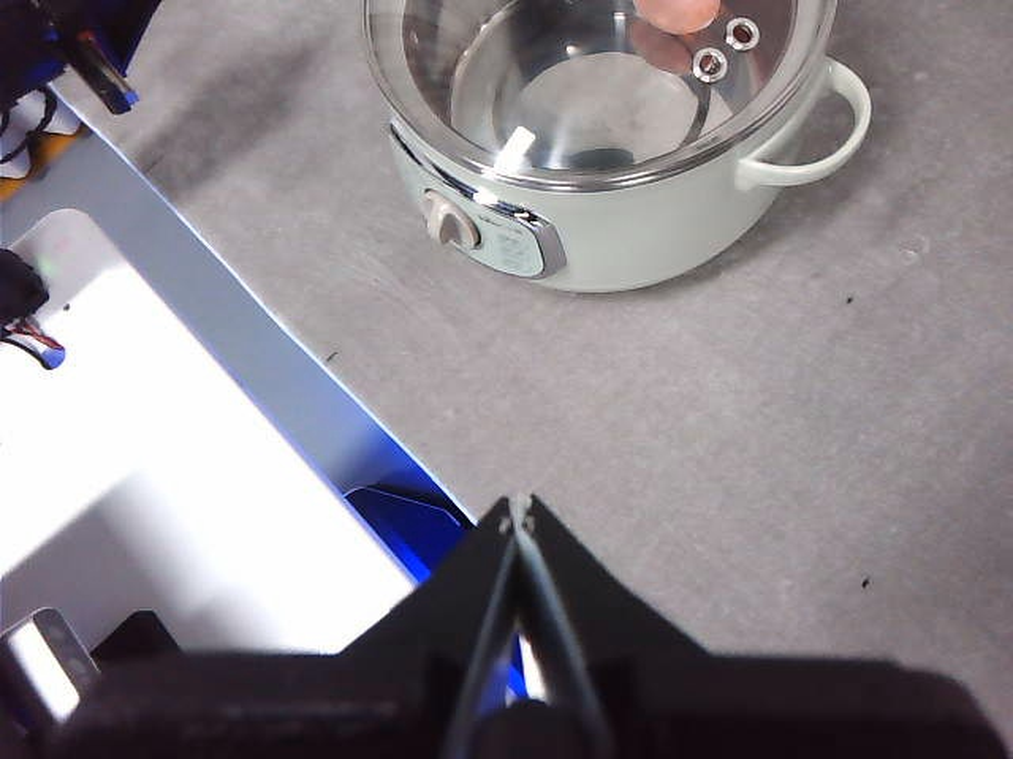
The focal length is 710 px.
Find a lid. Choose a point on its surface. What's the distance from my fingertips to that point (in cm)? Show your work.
Where the fingertips would meet: pixel (518, 514), depth ≈ 13.4 cm
Lid: pixel (540, 94), depth ≈ 47.3 cm
Ahead = object depth − fingertip depth = 47.3 − 13.4 = 33.9 cm
Right of the fingertips ≈ 1.4 cm
Down from the fingertips ≈ -21.4 cm
Straight-line distance = √(ahead² + right² + down²) = √(33.9² + 1.4² + (-21.4)²) = 40.1 cm
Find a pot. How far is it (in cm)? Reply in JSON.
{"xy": [589, 151], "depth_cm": 44.8}
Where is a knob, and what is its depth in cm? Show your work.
Pixel: (448, 225)
Edge pixels: (423, 200), (472, 249)
Size in pixels = √((472 − 423)² + (249 − 200)²) = 69 px
Physical size ≈ 3.8 cm
Distance from the camera = focal length × physical size ÷ size in pixels = 710 × 3.8 ÷ 69 = 39.1 cm
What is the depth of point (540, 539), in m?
0.109
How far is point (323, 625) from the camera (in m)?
0.423
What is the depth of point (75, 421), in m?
0.488
